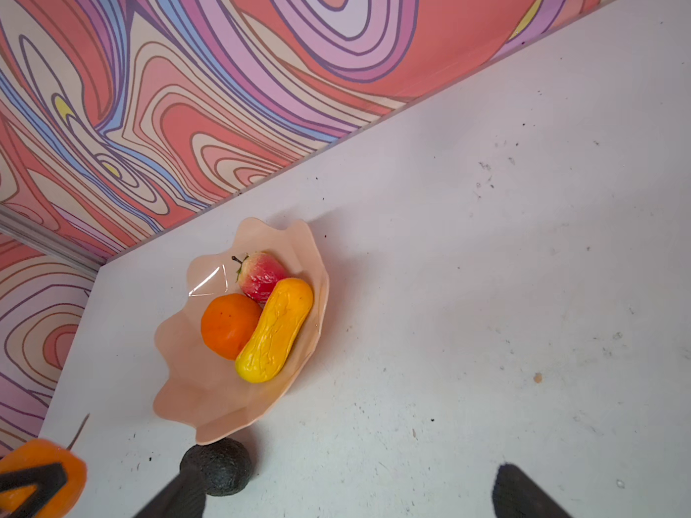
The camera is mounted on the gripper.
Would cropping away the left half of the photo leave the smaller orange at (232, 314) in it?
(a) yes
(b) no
b

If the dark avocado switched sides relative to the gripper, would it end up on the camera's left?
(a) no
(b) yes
a

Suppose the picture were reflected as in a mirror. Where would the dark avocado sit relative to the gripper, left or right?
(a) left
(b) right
b

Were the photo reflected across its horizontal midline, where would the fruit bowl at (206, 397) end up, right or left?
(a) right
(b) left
b

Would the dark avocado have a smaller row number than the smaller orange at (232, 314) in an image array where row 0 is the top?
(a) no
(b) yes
a

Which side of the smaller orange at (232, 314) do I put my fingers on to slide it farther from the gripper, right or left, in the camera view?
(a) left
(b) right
b

